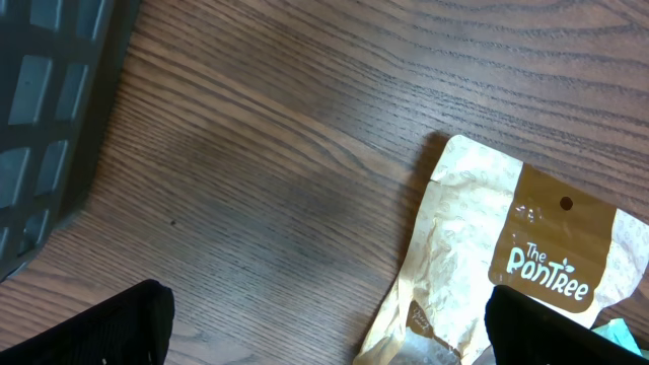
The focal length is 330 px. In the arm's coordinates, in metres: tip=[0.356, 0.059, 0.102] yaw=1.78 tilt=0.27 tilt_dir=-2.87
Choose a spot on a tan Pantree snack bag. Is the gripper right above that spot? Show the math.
Tan Pantree snack bag: at (512, 229)
Where the gripper would land: (327, 204)
Gap right in the image: about 0.098 m
Gap up in the image: about -0.004 m
Image right, in the arm's axes = (cos(yaw), sin(yaw)) = (cos(1.78), sin(1.78)) = (-0.208, 0.978)
Image up, in the arm's axes = (-sin(yaw), cos(yaw)) = (-0.978, -0.208)
Move = gap right * image right + gap up * image up = 0.098 * (-0.208, 0.978) + (-0.004) * (-0.978, -0.208) = (-0.016, 0.097) m
Target = tip + move = (0.356, 0.059) + (-0.016, 0.097) = (0.340, 0.156) m
Length of the move = sqrt((-0.016)^2 + 0.097^2) = 0.098 m
Lined up (within 0.02 m)? 0.098 >= 0.02, so no
